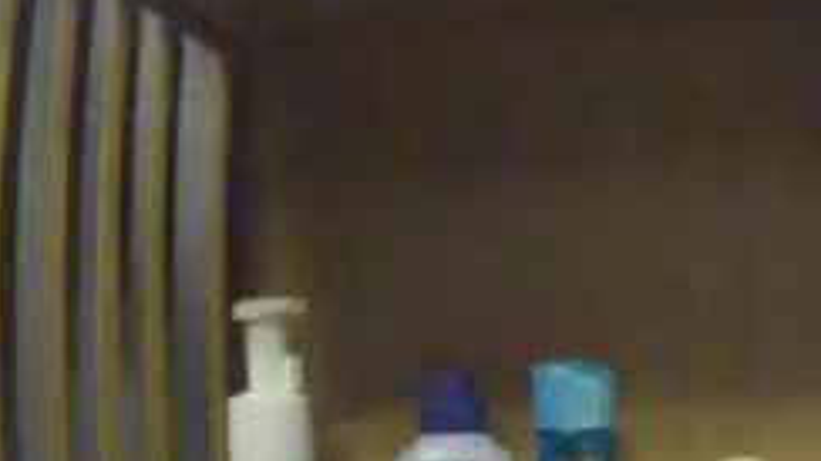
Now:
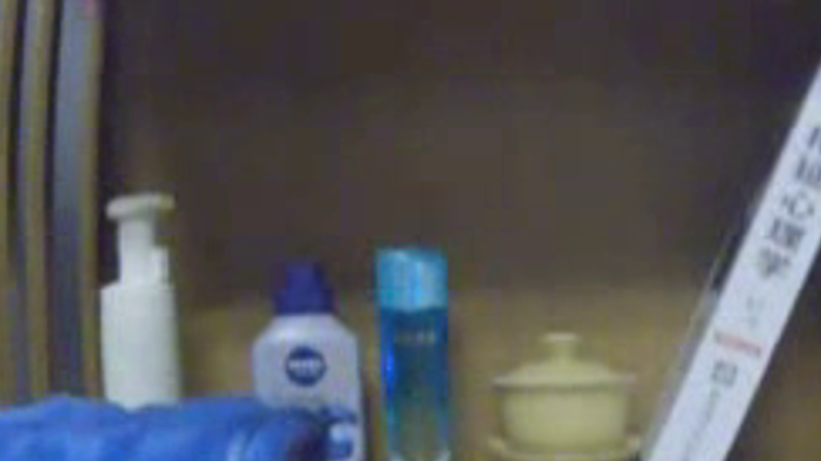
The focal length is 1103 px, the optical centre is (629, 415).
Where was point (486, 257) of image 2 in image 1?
[658, 367]
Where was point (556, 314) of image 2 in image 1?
[736, 431]
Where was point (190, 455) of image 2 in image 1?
out of view
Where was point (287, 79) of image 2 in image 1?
[438, 161]
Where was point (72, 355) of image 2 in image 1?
out of view
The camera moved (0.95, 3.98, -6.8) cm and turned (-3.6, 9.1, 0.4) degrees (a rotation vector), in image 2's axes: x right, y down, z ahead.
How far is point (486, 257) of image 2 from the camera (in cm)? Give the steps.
In image 1: (658, 367)
Lens distortion: too large to triangulate
Estimated depth ≈ 68.0 cm
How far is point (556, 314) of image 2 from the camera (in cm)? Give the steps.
In image 1: (736, 431)
Lens distortion: too large to triangulate
Estimated depth ≈ 68.7 cm
